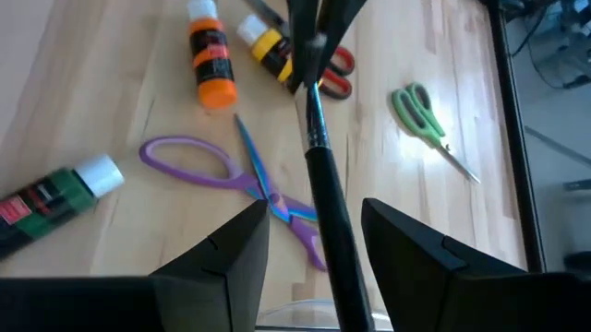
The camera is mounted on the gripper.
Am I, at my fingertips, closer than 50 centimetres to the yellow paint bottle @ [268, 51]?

yes

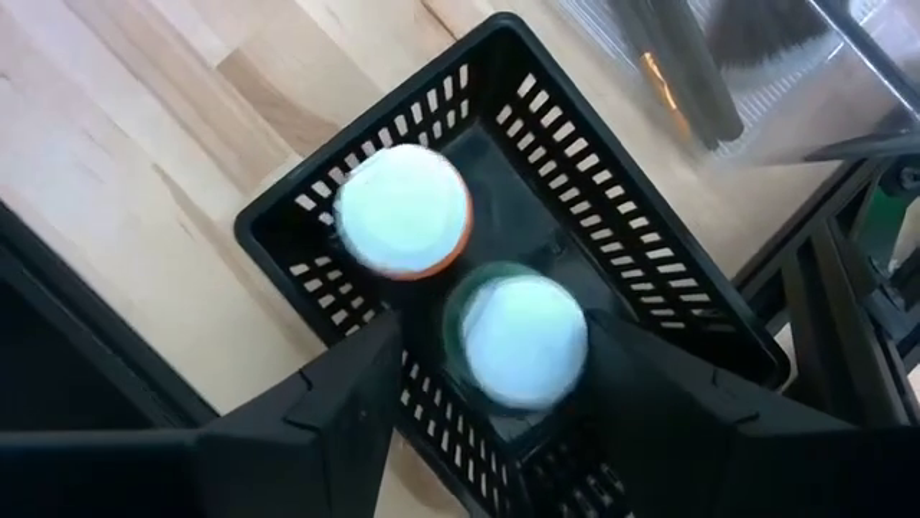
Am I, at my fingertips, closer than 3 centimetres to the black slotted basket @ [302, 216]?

no

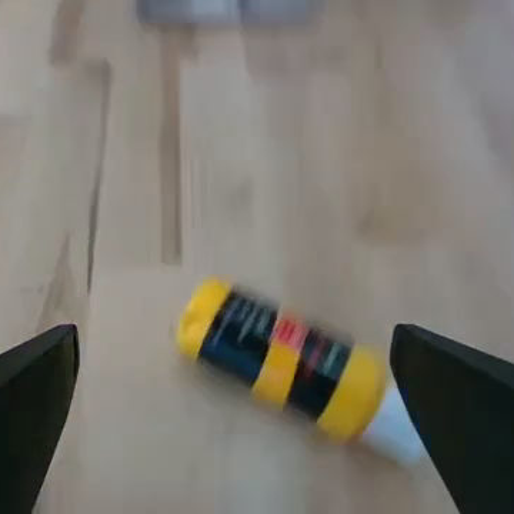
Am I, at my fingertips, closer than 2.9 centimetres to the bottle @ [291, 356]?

no

